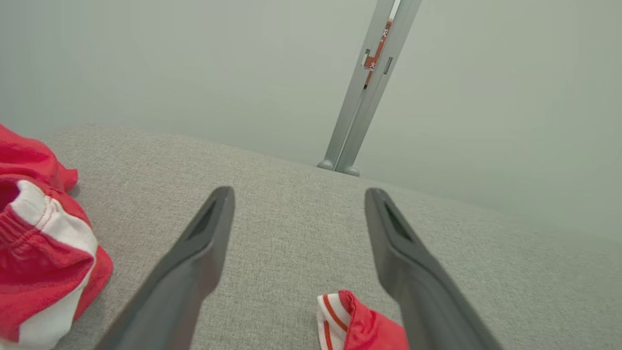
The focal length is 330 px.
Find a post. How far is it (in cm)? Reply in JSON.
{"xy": [359, 117], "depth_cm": 73.2}
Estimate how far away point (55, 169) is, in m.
0.199
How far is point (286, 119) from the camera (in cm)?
73.7
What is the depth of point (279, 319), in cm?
23.4
